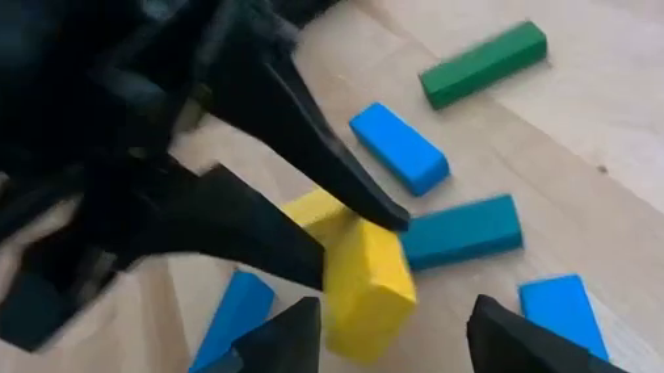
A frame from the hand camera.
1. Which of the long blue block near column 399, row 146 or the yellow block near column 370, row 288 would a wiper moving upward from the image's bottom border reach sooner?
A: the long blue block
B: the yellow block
B
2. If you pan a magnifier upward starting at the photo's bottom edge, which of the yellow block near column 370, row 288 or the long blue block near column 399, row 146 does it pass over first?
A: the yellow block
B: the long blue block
A
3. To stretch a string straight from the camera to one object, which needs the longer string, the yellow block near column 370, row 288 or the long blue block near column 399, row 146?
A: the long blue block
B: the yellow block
A
